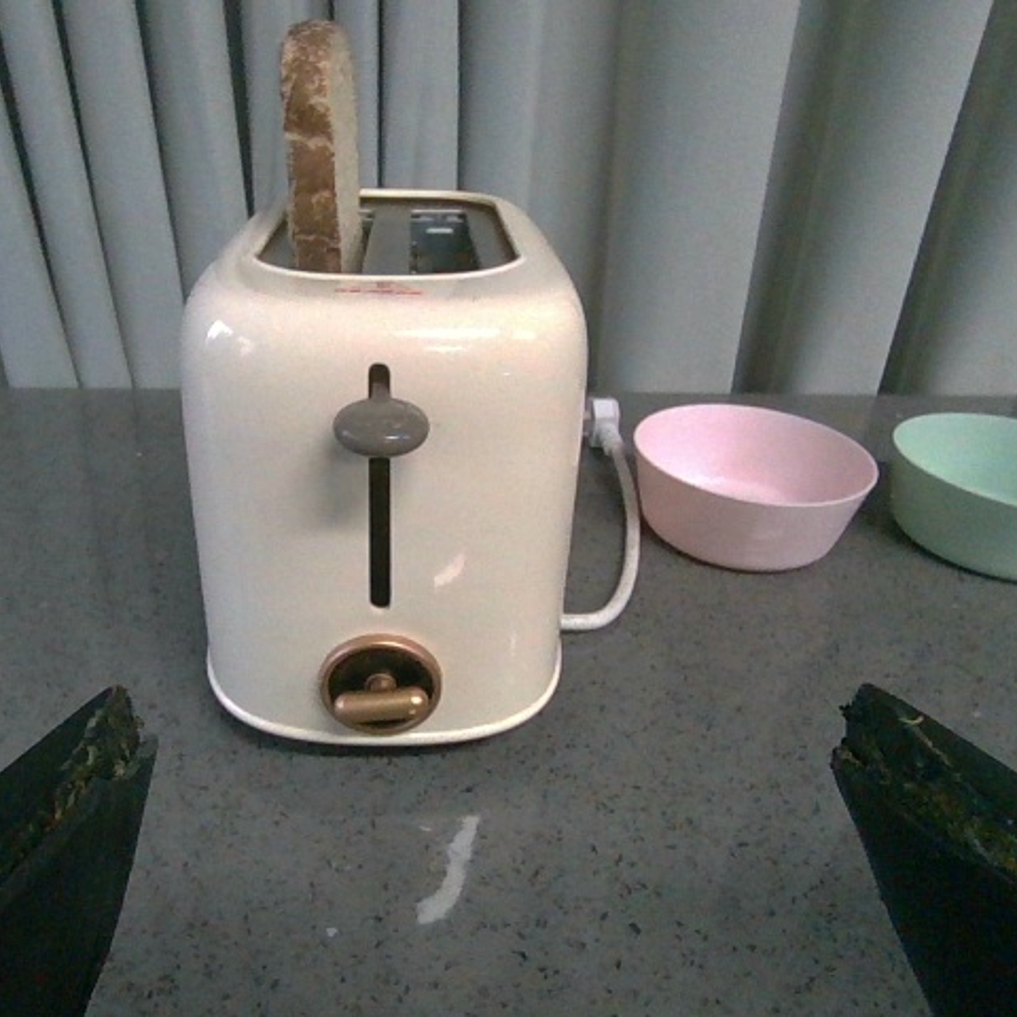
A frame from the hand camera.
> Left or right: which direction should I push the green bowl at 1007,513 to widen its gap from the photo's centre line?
right
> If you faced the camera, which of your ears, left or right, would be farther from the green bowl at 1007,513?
right
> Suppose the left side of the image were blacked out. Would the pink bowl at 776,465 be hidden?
no
